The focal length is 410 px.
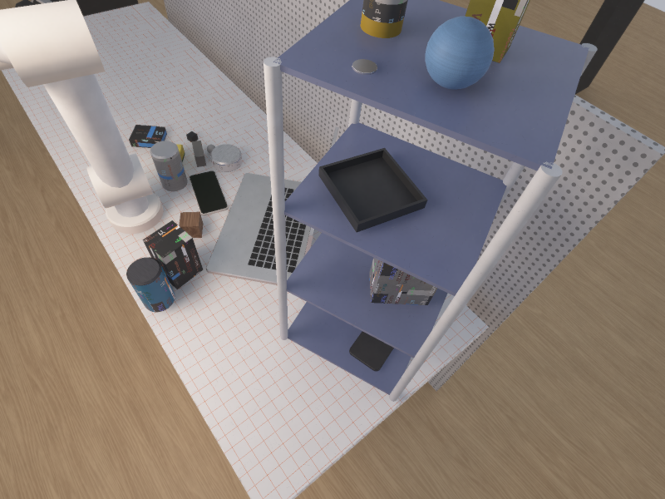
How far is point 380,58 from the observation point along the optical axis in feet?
1.285

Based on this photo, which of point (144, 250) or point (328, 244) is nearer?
point (328, 244)

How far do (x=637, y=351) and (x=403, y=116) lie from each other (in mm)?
1760

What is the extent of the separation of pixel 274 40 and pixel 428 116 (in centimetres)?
101.4

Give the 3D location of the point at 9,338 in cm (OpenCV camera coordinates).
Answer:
(-113.5, 31.1, 143.2)

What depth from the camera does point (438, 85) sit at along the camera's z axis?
14.68 inches

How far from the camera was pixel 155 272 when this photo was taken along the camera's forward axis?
803mm

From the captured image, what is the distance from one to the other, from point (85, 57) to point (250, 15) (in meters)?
0.789

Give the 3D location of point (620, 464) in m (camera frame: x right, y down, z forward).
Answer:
(0.953, 0.711, 1.348)

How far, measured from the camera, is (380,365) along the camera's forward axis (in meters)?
0.840

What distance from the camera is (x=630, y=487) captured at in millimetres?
1309

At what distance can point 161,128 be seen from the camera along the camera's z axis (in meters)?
1.191

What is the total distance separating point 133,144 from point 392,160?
2.933 feet

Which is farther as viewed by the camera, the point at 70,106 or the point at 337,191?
the point at 70,106

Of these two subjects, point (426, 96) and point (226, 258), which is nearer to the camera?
point (426, 96)

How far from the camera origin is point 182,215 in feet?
3.237

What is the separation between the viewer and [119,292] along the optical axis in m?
1.567
